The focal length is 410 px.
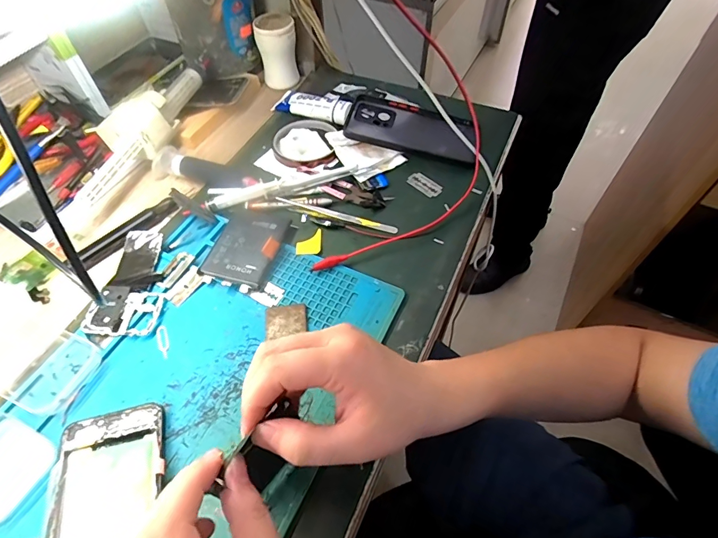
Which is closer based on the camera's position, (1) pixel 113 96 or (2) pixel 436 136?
(2) pixel 436 136

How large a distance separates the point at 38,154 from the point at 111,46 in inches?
12.18

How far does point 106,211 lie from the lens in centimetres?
46.6

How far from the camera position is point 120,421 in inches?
12.46

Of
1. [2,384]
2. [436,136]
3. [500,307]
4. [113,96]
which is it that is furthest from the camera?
[500,307]

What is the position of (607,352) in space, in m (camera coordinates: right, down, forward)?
(0.207, 0.069, 0.343)

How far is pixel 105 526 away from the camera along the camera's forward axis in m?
0.28

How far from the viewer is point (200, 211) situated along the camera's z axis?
1.439 ft

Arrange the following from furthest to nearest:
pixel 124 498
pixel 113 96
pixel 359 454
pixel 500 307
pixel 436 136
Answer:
pixel 500 307 → pixel 113 96 → pixel 436 136 → pixel 124 498 → pixel 359 454

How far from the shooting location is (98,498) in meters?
0.29

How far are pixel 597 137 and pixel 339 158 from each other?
77.74 inches

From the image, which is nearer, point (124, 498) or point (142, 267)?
point (124, 498)

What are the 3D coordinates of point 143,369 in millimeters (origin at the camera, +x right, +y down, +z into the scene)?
(-181, 85, 347)

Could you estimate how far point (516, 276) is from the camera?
1.26 meters

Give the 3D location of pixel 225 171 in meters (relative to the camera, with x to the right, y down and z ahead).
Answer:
(-0.155, -0.113, 0.476)

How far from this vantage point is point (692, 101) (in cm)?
83.7

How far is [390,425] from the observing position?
0.802ft

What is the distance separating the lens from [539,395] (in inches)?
12.25

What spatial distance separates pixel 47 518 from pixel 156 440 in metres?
0.08

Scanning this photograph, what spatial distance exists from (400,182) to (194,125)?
10.76 inches

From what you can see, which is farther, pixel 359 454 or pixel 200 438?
pixel 200 438

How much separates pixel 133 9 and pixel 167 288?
50.9cm
